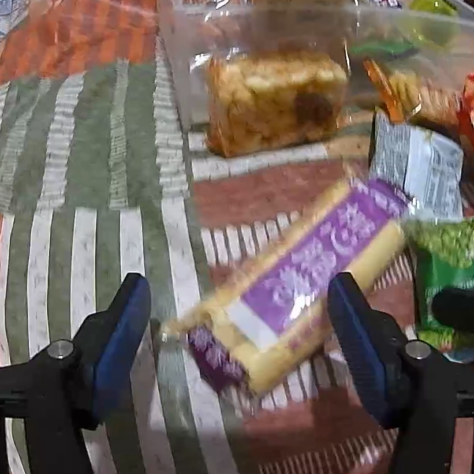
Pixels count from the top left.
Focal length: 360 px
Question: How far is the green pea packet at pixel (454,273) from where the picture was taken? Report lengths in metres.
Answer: 0.138 meters

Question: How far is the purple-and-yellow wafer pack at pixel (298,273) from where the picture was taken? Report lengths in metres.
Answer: 0.134 meters

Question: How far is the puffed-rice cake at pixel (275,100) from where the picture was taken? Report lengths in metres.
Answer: 0.177 meters

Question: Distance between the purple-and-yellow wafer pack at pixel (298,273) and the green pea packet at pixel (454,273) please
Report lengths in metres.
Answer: 0.076 meters

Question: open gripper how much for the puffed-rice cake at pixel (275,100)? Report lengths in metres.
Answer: 0.053 meters

